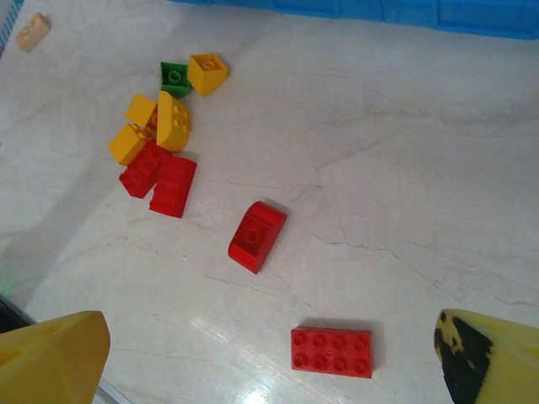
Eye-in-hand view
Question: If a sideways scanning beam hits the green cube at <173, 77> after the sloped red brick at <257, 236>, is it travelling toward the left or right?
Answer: left

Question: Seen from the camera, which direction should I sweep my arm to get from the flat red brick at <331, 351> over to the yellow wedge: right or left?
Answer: left

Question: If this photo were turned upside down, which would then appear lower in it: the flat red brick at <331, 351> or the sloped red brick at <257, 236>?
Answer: the sloped red brick

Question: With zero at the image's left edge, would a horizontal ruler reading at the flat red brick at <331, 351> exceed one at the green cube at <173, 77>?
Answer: yes

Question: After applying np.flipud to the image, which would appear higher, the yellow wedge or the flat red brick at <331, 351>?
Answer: the flat red brick

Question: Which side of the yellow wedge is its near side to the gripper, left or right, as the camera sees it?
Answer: right

